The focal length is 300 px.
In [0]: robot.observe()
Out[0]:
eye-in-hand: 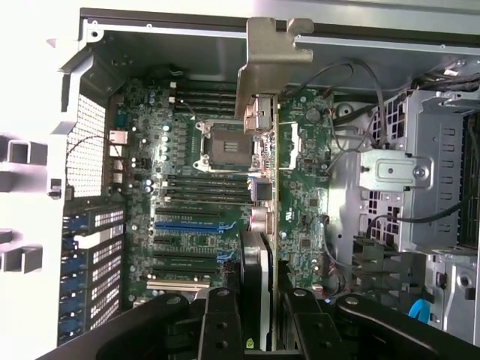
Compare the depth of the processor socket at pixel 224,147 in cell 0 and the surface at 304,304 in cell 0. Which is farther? processor socket at pixel 224,147 in cell 0
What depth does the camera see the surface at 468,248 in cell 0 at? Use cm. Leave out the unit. 33.1
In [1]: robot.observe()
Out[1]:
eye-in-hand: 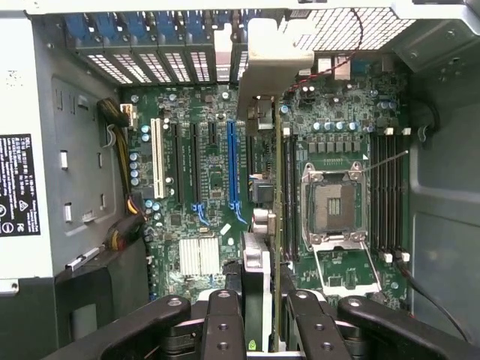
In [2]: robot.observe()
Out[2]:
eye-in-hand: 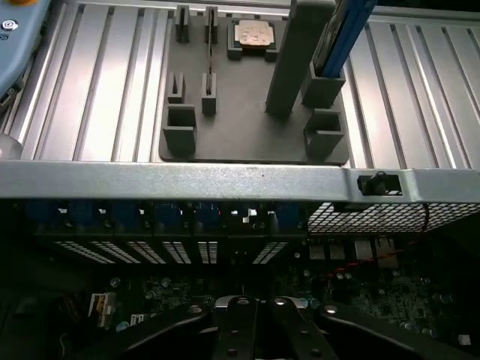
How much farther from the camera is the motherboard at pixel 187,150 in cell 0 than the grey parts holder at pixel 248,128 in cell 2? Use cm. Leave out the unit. 8.1
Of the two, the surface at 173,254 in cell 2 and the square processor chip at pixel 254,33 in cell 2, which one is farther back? square processor chip at pixel 254,33 in cell 2
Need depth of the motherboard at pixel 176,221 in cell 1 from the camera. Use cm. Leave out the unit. 33.4
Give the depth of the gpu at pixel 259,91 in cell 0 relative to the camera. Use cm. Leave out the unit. 13.1
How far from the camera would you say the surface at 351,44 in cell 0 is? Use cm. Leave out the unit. 27.9
